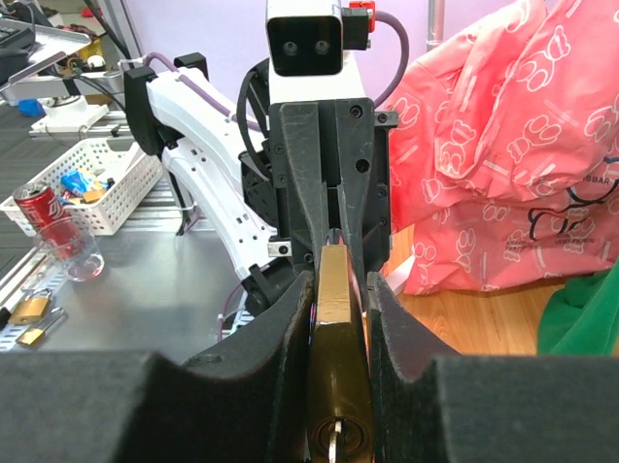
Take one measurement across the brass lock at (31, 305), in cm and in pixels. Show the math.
Physical size ≈ 7.0 cm
Edges: (21, 324), (42, 289)
Apparent size = √((42 - 21)² + (324 - 289)²) = 41 px
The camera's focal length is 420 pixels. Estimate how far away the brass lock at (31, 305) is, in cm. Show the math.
Depth = focal length · physical size / apparent size = 420 · 7.0 / 41 = 71.7 cm
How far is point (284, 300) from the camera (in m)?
0.11
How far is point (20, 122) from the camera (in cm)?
333.8
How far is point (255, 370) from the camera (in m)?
0.07
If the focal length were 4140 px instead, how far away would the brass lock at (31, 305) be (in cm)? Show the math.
Depth = focal length · physical size / apparent size = 4140 · 7.0 / 41 = 706.8 cm
